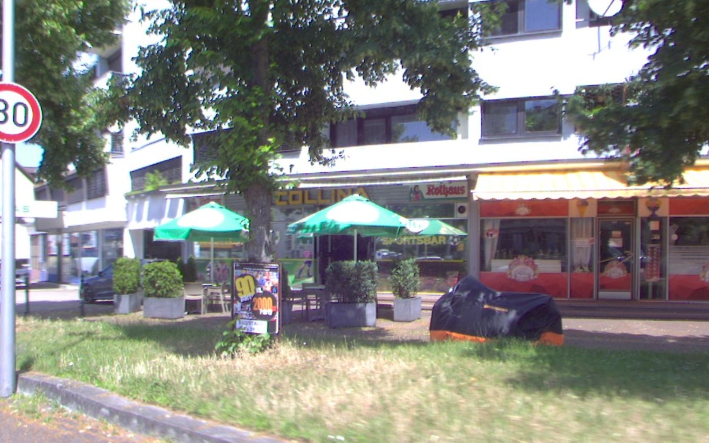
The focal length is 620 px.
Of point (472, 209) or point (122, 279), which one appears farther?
point (472, 209)

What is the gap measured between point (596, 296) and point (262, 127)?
39.1 feet

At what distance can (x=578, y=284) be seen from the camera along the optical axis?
53.7 ft

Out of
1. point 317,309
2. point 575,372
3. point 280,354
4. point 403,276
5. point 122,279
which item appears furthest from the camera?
point 317,309

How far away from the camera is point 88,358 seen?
23.4 ft

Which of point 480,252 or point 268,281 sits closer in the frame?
point 268,281

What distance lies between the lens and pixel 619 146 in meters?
6.16

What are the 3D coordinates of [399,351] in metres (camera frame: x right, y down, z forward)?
(0.57, 1.61, 7.92)

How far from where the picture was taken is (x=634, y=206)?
1658 cm

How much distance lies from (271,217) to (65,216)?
2823 cm

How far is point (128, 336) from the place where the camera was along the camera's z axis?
9.72 meters

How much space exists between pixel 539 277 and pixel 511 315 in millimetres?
8049

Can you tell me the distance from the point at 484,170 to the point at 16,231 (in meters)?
53.2

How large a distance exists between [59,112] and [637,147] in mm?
12641

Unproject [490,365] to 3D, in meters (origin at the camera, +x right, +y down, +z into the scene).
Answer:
(1.57, 1.60, 7.16)

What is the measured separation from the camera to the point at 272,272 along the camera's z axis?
7.85 m

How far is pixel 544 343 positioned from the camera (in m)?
8.93

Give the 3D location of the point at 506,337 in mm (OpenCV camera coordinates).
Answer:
(2139, 1576, 8775)

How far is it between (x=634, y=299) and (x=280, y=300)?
38.7ft

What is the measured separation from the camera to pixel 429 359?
7.42m

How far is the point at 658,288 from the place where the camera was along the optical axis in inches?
649

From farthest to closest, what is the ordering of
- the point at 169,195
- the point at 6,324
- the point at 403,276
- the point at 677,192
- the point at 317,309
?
1. the point at 169,195
2. the point at 317,309
3. the point at 403,276
4. the point at 6,324
5. the point at 677,192

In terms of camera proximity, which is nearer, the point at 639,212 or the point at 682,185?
the point at 682,185
